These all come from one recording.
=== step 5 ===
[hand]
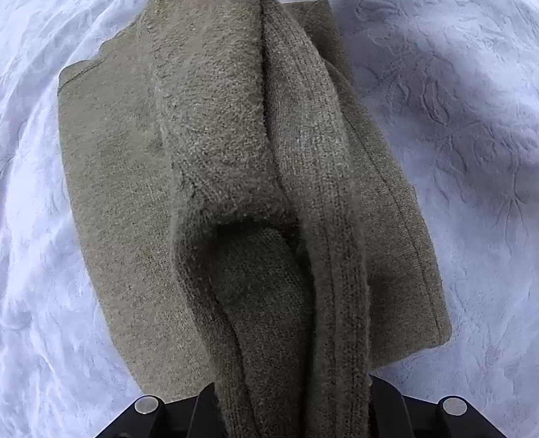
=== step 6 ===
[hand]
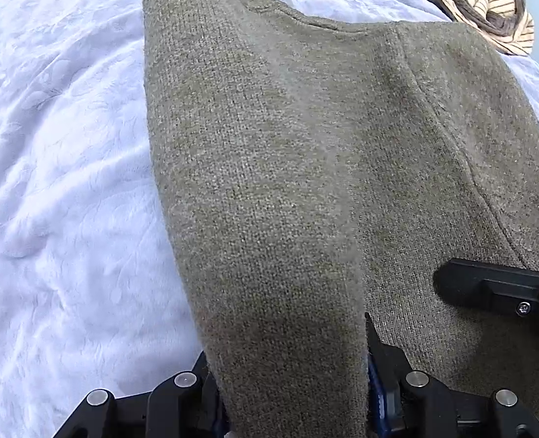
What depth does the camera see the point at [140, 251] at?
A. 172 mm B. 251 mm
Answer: B
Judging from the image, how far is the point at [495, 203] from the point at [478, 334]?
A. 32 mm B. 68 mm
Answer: B
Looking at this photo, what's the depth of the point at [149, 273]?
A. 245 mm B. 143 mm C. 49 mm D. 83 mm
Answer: A
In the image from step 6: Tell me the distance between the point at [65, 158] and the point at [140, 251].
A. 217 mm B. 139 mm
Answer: B
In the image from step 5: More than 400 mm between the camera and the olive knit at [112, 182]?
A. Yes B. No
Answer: B
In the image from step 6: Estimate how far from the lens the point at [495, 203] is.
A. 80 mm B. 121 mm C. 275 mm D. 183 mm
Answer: B
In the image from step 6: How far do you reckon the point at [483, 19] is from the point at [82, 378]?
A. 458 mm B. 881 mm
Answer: B
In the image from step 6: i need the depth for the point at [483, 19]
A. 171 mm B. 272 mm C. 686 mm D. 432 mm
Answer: D
